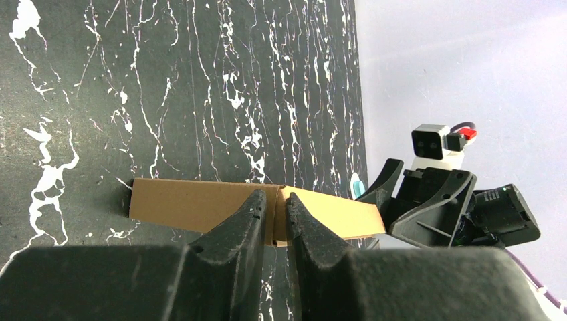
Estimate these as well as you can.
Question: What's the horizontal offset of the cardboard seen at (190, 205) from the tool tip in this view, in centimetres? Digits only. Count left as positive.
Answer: 5

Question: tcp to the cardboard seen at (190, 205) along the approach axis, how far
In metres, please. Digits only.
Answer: 0.01

